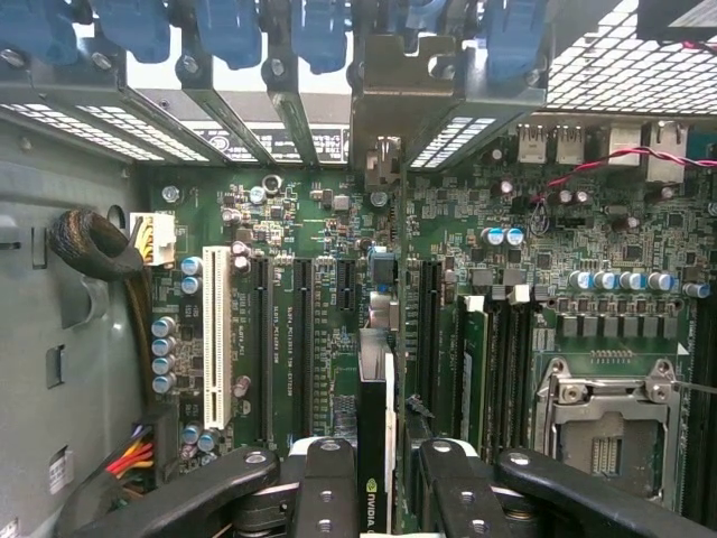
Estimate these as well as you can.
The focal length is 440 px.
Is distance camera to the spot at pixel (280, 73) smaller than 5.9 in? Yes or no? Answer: yes
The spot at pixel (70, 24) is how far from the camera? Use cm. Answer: About 9.6 cm.
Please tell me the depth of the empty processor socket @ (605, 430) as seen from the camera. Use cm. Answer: Close to 22.4 cm.
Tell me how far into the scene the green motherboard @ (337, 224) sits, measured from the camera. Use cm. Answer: Estimated at 21.6 cm.
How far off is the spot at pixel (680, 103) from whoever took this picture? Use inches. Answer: 6.6 in, roughly.
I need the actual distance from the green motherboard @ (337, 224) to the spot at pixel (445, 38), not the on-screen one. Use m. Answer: Straight line: 0.123 m.
